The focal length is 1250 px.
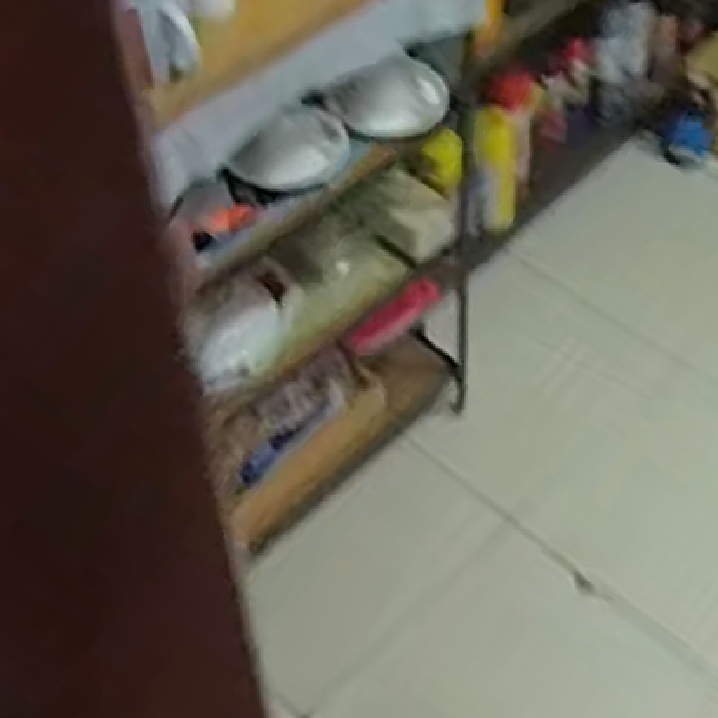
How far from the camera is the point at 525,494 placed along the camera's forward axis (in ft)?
5.682

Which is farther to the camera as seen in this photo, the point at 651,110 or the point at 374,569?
the point at 651,110

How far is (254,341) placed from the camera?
55.15 inches

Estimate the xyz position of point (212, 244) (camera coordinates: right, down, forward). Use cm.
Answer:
(-15.2, -12.0, 129.6)

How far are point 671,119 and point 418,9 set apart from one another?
0.889 metres

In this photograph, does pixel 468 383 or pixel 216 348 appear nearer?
pixel 216 348

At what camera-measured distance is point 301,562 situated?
165.8cm

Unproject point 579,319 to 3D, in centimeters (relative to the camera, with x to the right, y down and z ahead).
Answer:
(34.1, -6.2, 191.7)

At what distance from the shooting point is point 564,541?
1687 mm

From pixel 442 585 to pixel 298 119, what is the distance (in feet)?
2.242

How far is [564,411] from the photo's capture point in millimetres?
1798

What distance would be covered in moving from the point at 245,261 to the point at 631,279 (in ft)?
2.752

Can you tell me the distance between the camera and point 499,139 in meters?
1.805

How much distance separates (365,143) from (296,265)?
0.593 feet

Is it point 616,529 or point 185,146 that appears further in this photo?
point 616,529

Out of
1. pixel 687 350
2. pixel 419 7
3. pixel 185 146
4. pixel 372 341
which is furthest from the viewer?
pixel 687 350

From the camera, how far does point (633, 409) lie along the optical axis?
5.957 ft

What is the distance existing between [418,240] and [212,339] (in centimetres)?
29.7

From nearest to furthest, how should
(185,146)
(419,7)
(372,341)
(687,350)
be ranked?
(185,146) → (419,7) → (372,341) → (687,350)

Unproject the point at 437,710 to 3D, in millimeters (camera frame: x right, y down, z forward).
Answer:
(96, 425, 1560)

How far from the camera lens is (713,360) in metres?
1.899

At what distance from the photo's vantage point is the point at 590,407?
180.6 centimetres

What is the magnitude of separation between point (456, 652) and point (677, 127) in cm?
95.2
